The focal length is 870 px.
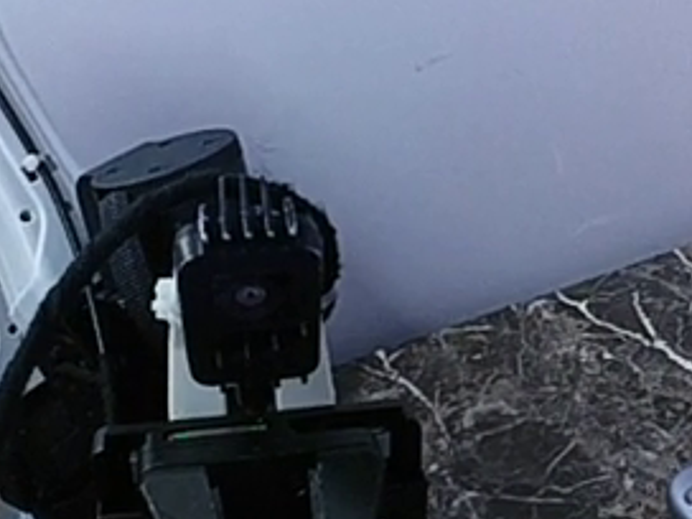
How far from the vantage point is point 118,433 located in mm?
251

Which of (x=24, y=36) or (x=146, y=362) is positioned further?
(x=24, y=36)

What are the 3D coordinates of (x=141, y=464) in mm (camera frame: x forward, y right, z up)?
(243, -60, -58)

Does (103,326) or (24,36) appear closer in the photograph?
(103,326)

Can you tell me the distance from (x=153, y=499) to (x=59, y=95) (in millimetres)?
526

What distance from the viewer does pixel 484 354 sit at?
0.675 meters

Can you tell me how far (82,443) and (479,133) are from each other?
1.401ft

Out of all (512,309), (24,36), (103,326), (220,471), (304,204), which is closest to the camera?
(304,204)

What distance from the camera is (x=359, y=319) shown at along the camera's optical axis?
2.569 ft

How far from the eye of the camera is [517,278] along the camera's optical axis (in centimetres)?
79.7

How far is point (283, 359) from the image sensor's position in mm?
227

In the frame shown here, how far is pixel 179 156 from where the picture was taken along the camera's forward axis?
0.322 metres

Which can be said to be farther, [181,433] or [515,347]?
[515,347]

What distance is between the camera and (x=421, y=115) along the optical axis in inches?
28.92

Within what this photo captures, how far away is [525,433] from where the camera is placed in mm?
566

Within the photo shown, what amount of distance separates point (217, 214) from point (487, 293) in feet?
2.019

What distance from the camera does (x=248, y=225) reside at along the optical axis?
0.201 metres

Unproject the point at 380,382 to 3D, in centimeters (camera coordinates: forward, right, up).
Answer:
(68.8, 2.7, -9.8)

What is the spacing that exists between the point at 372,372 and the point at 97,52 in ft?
1.119

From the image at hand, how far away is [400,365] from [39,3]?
0.412 m

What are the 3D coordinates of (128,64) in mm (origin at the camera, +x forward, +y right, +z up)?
(682, -178, 156)

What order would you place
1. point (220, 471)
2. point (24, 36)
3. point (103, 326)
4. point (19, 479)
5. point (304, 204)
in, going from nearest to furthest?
point (304, 204) → point (220, 471) → point (103, 326) → point (19, 479) → point (24, 36)

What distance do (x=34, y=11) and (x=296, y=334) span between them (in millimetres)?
540
